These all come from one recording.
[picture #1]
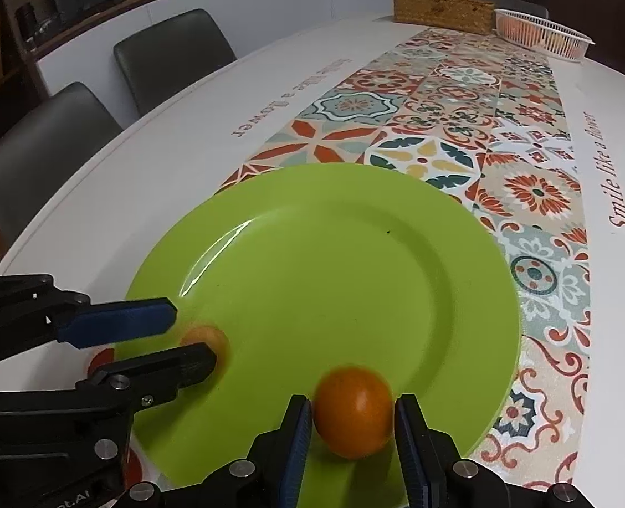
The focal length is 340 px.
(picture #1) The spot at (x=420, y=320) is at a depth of 164 millimetres.
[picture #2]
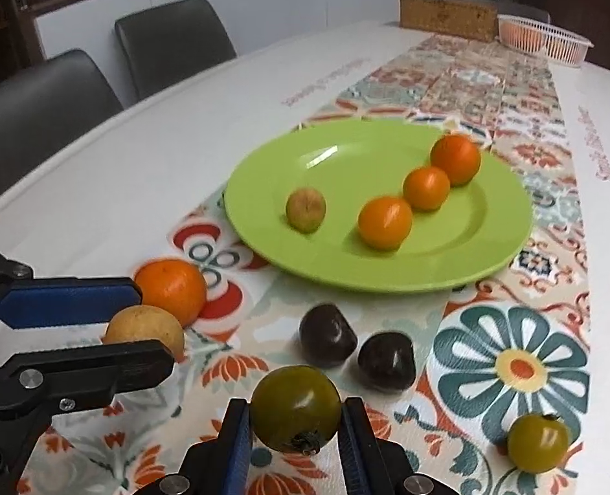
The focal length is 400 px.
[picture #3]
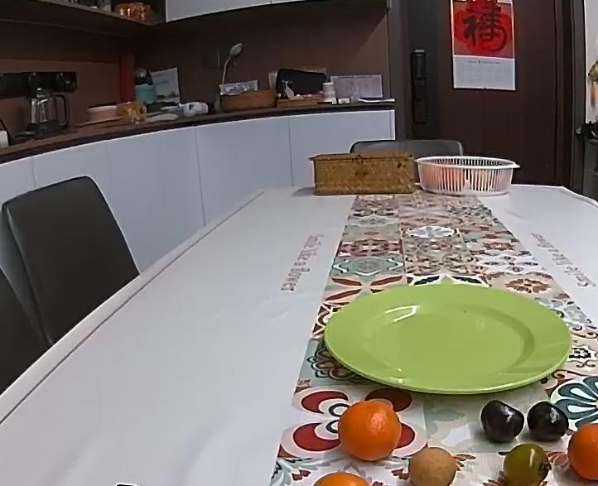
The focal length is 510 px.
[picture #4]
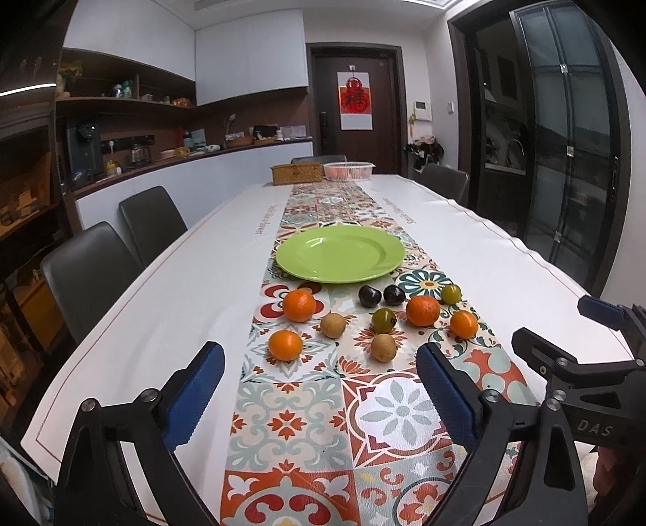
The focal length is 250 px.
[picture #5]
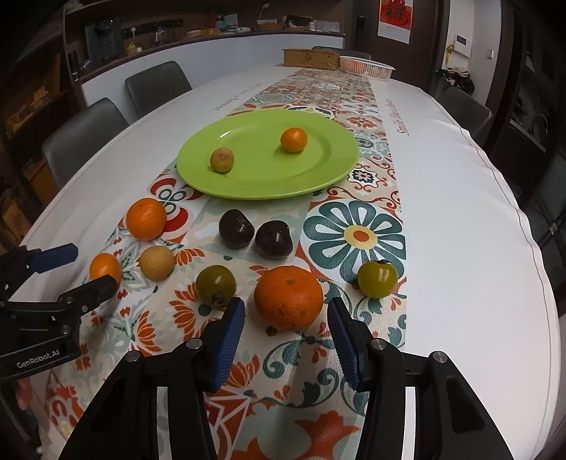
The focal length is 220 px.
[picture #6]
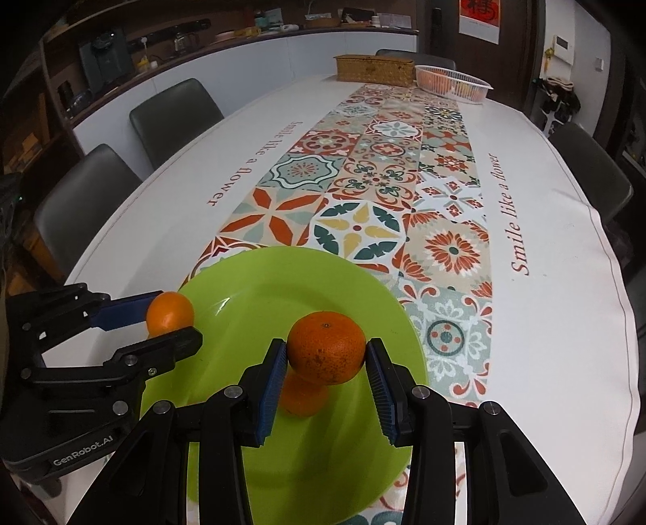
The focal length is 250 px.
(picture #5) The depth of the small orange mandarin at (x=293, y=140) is 228 millimetres.
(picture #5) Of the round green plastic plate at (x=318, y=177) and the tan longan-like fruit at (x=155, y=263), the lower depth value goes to the tan longan-like fruit.
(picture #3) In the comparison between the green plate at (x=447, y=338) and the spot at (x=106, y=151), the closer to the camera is the green plate at (x=447, y=338).
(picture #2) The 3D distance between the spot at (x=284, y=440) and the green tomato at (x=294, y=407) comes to 11 millimetres.
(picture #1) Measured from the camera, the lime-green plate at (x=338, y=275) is 192 millimetres away.
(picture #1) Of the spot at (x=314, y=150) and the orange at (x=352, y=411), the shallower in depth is the orange at (x=352, y=411).
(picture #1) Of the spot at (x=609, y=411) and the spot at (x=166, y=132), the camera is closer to the spot at (x=609, y=411).
